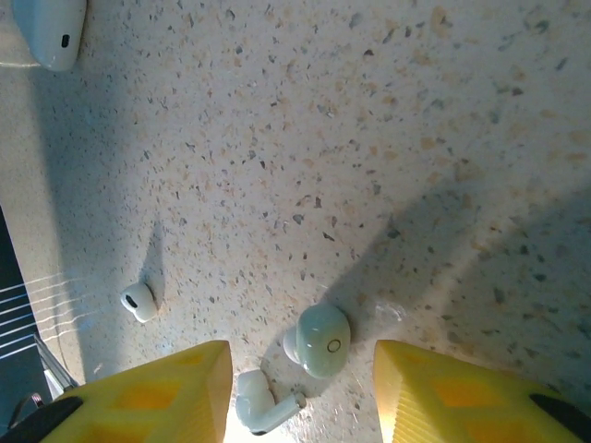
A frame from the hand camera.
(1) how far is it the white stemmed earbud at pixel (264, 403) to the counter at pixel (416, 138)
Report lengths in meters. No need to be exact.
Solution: approximately 0.11 meters
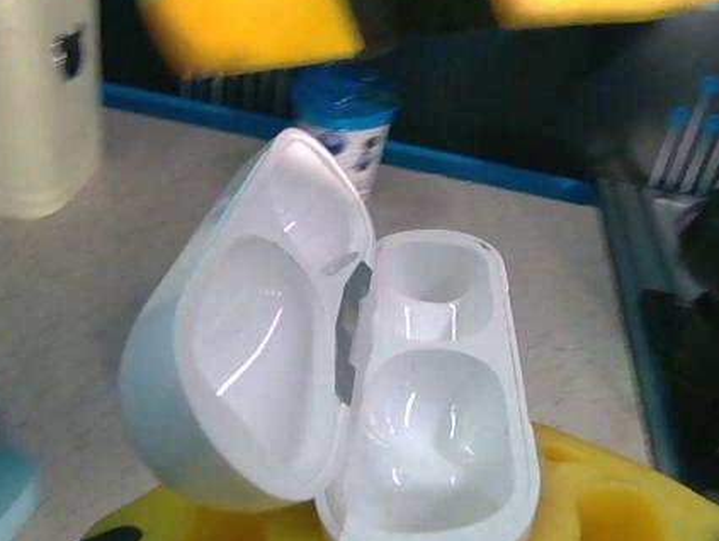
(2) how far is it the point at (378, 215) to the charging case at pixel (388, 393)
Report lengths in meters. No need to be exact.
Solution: approximately 0.52 meters
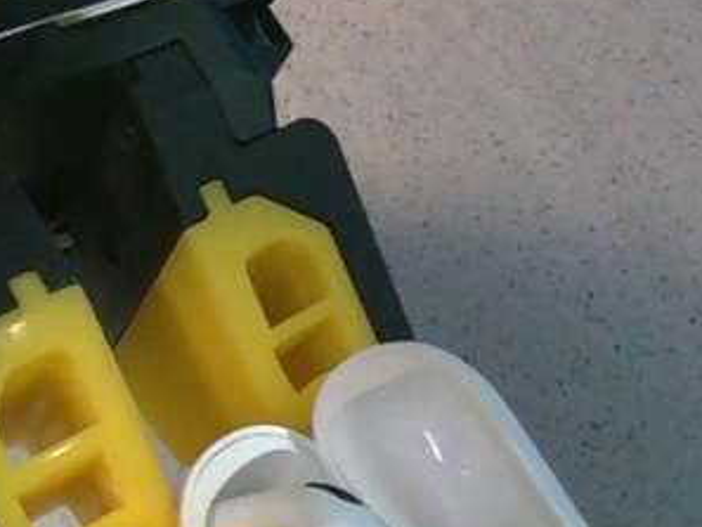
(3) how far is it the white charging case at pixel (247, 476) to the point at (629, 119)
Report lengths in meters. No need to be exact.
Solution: approximately 0.40 meters
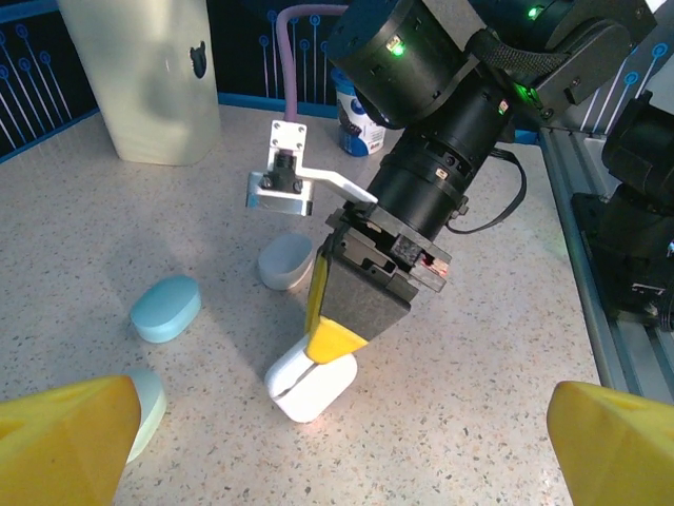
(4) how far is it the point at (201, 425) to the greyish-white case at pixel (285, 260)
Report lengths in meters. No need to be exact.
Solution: approximately 0.15 meters
